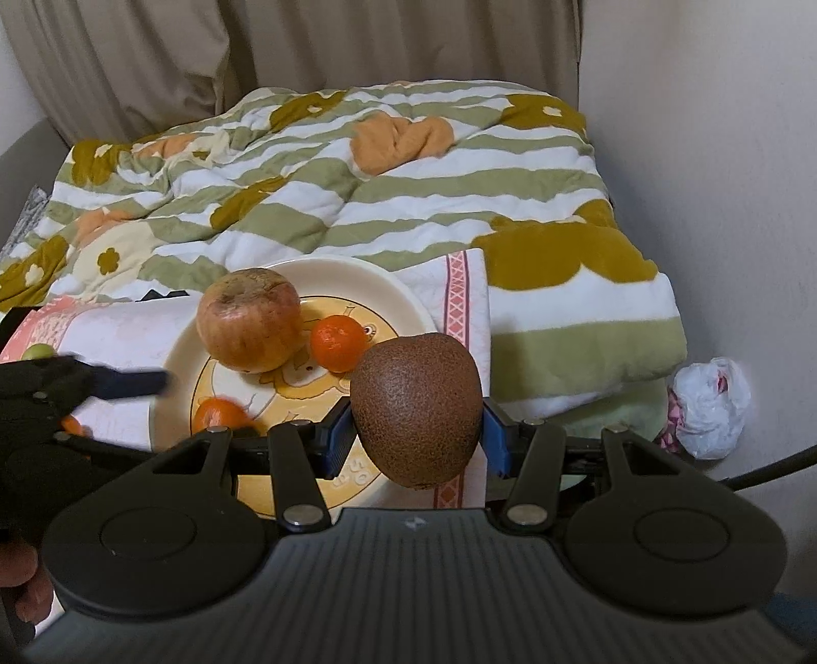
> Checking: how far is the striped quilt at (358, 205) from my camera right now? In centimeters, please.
around 69.0 centimeters
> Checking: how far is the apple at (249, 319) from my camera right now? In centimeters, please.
around 21.0 centimeters
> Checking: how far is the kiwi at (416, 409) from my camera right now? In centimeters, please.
around 11.8 centimeters
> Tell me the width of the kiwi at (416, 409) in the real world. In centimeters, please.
around 4.3 centimeters
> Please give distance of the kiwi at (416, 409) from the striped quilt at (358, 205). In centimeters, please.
around 62.7 centimeters
